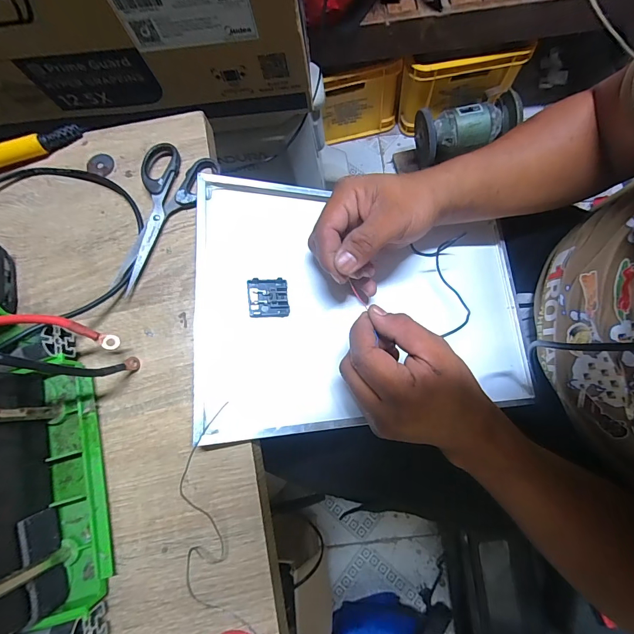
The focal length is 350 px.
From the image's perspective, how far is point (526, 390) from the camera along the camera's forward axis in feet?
1.229

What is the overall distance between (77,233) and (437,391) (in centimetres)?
35.0

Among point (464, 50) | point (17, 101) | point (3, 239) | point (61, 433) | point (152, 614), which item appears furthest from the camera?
point (464, 50)

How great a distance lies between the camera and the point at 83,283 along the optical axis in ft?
1.117

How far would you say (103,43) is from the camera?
17.67 inches

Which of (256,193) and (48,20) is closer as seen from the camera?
(256,193)

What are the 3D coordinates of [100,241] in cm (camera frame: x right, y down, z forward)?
(-19.7, -7.1, 34.9)

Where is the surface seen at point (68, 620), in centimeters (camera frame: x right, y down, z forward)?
(-15.8, 19.6, 25.2)

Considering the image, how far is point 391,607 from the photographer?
2.823 ft

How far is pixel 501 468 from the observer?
270 mm

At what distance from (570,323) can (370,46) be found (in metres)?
0.881

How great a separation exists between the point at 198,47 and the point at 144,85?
102mm

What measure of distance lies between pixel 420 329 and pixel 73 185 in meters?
0.357

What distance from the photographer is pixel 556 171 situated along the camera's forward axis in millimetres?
327

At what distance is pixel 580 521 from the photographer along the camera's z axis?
0.262 meters

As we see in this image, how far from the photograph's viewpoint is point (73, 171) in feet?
1.196

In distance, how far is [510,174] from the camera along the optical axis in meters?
0.326

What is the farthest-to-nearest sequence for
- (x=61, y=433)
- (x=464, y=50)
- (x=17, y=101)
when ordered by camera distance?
(x=464, y=50) > (x=17, y=101) > (x=61, y=433)

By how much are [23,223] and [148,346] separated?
0.582 feet

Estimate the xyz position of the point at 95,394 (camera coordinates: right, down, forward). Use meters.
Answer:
(-0.179, 0.062, 0.313)

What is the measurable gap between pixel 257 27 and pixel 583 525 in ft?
2.003

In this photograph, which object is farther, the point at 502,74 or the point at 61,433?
the point at 502,74

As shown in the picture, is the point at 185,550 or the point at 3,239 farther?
the point at 3,239
